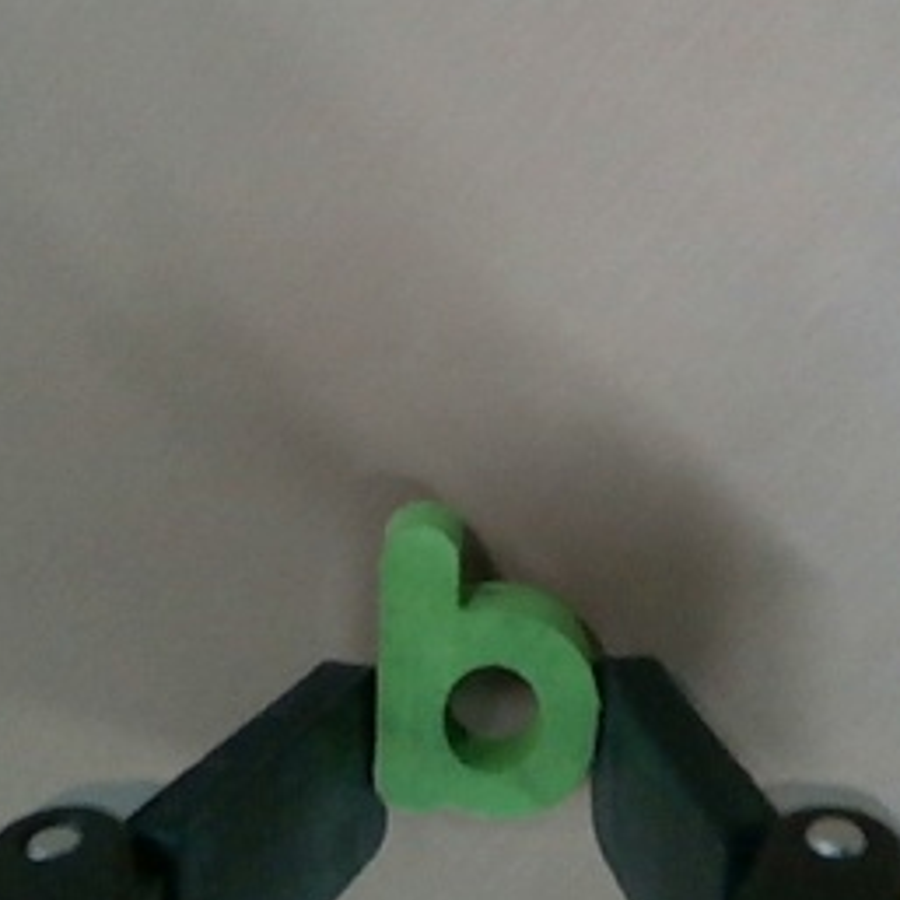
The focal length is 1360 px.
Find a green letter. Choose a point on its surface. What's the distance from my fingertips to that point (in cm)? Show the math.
Where the fingertips would meet: at (486, 773), depth ≈ 16.4 cm
Green letter: at (446, 632), depth ≈ 13.7 cm
Ahead = object depth - fingertip depth = 13.7 - 16.4 = -2.7 cm
Right of the fingertips ≈ -0.2 cm
Down from the fingertips ≈ -2.5 cm
Straight-line distance = sqrt(ahead^2 + right^2 + down^2) = sqrt((-2.7)^2 + (-0.2)^2 + (-2.5)^2) = 3.7 cm
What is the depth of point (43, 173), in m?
0.147
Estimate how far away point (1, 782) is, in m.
0.155
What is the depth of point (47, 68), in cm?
14.6
